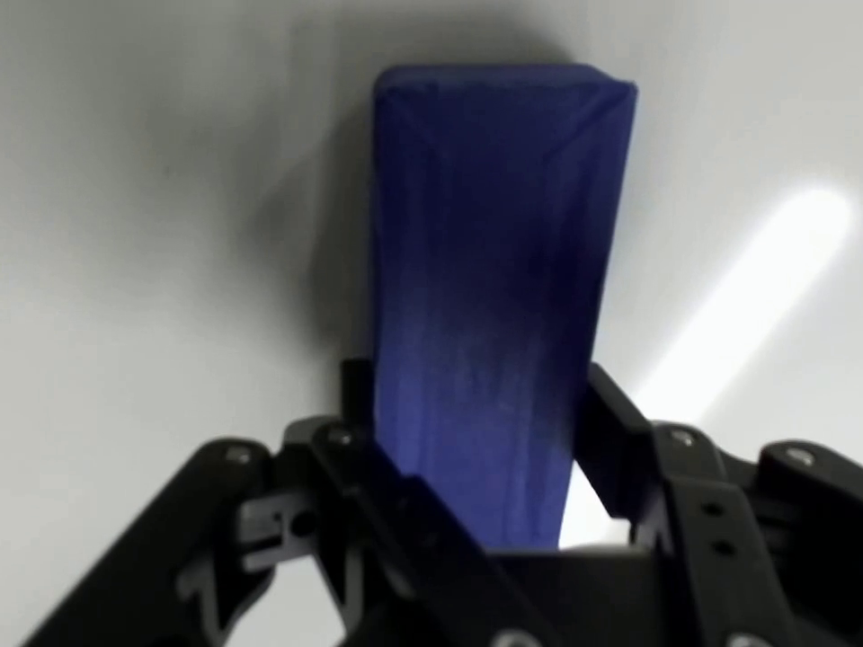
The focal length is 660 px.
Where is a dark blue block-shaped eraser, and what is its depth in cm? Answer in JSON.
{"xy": [499, 137], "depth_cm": 12.8}
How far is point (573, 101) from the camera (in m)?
0.125
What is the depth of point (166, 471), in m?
0.204
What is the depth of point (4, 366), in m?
0.187
